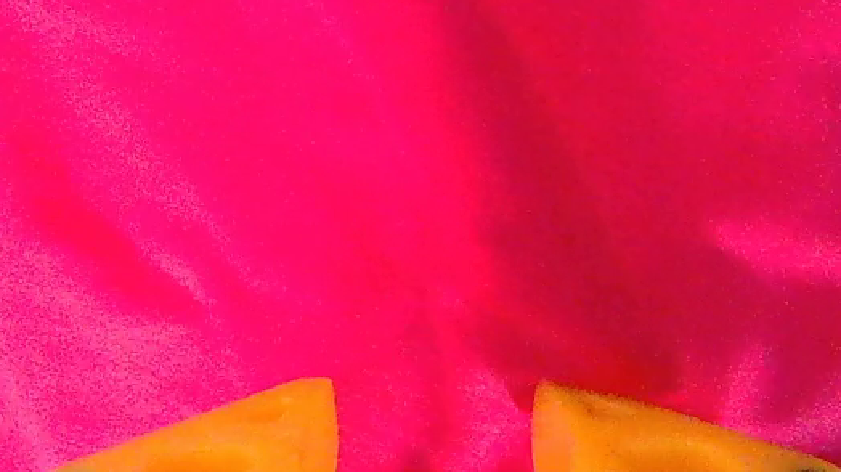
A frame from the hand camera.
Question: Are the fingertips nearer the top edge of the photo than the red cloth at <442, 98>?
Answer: no

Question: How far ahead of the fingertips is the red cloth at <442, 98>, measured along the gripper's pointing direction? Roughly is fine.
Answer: 0.01 m

